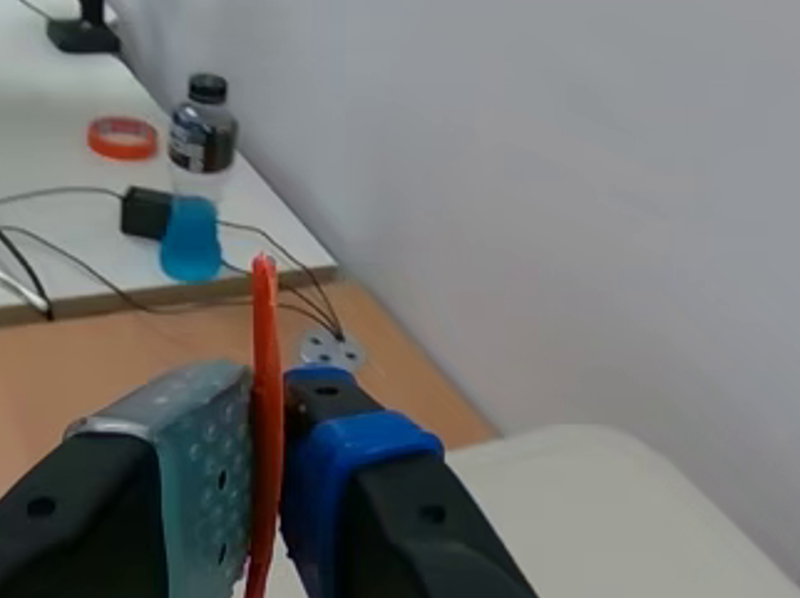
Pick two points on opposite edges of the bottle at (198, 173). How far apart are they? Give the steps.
True size ≈ 23.1 cm
Opposite edges: (186, 281), (211, 74)
Size in the image = √((211 − 186)² + (281 − 74)²) = 209 px
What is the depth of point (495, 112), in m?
0.897
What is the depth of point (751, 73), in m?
0.663
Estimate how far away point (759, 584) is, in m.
0.560
